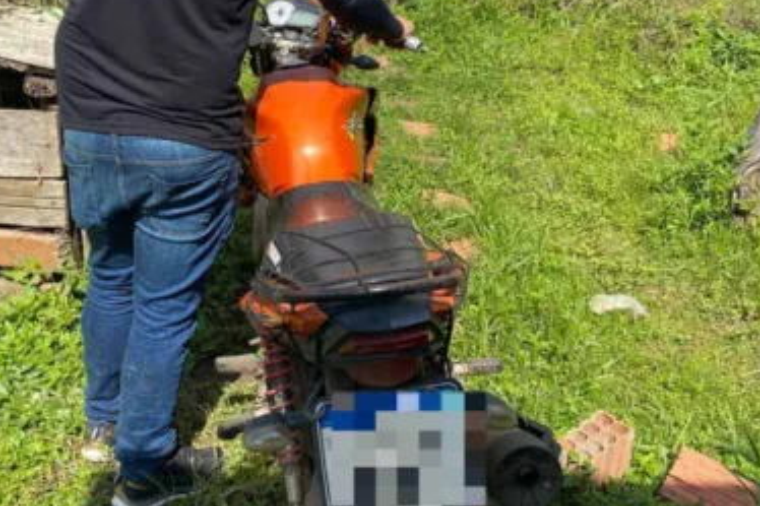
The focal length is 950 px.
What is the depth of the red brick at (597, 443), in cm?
282.8
